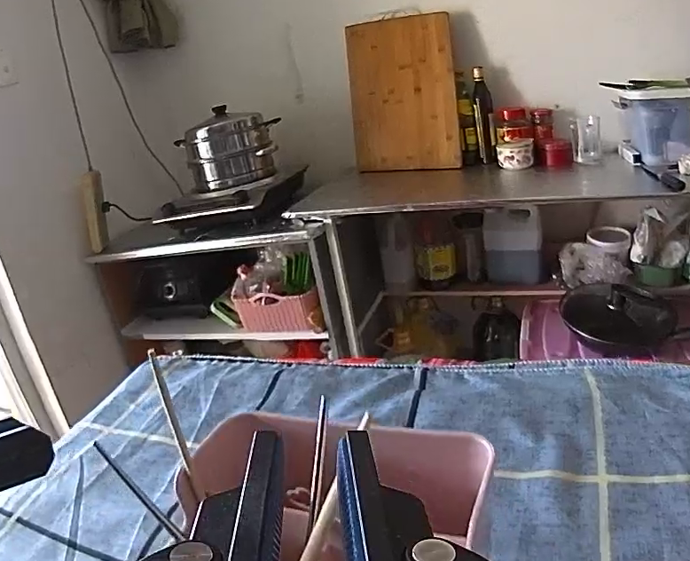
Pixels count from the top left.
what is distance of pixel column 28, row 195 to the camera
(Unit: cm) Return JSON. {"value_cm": 126.8}
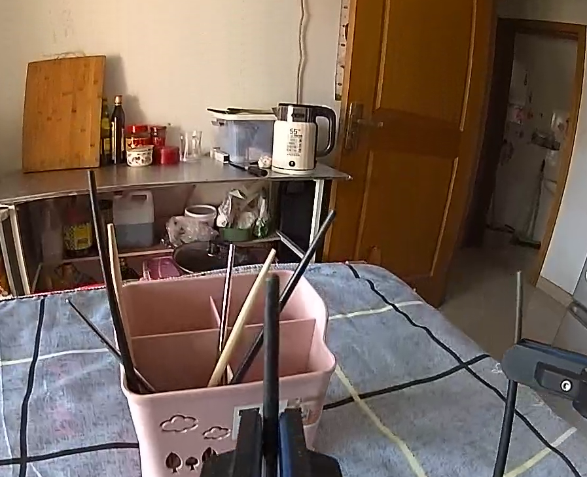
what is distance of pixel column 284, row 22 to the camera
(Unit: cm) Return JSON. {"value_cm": 156.3}
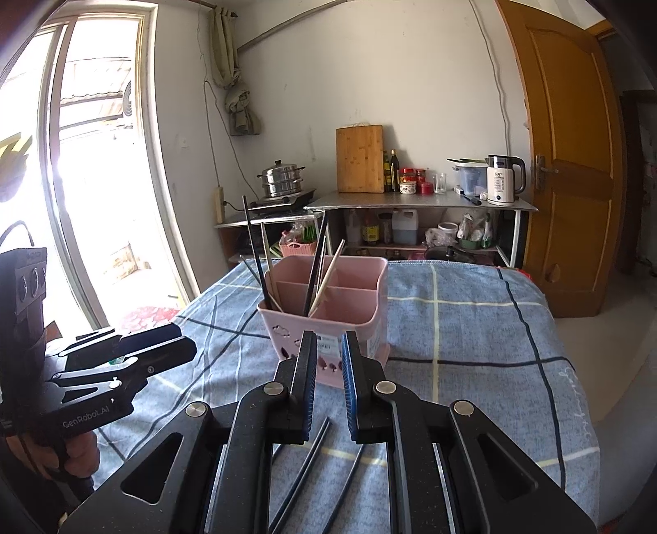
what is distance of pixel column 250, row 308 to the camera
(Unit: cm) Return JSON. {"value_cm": 49.4}
